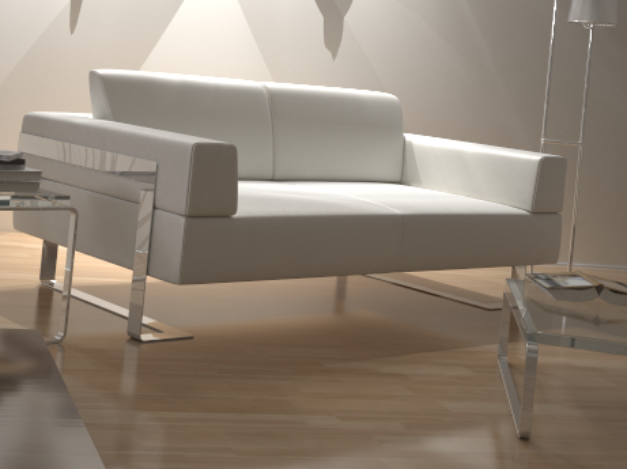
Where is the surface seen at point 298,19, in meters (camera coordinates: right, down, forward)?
(-0.06, -0.95, 5.23)

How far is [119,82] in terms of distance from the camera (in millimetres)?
3807

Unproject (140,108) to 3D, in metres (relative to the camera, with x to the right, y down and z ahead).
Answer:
(-0.56, -0.41, 3.84)

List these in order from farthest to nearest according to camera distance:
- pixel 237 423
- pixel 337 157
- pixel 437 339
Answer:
pixel 337 157, pixel 437 339, pixel 237 423

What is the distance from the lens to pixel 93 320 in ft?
11.7

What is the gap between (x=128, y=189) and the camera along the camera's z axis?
341 centimetres

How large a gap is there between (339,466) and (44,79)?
2.83m

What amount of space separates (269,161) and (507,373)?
119cm

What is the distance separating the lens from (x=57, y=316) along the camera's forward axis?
11.7ft

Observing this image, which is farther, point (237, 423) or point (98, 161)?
point (98, 161)

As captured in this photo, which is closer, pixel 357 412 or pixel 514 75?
pixel 357 412

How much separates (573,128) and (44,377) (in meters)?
3.90

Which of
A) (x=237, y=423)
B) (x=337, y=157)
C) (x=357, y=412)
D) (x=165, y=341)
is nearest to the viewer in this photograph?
(x=237, y=423)

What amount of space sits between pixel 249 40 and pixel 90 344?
7.30 feet

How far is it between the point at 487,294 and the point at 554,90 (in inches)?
52.9

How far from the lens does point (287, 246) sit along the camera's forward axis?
3513mm

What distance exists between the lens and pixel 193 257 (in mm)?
3274

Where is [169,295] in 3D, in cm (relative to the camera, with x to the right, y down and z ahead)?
(-48, 20, 406)

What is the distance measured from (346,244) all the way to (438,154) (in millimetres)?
1086

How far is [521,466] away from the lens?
273 cm

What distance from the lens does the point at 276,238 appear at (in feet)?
11.4

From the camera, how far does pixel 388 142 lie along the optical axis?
4.69 meters

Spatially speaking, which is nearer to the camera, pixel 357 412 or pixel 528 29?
pixel 357 412
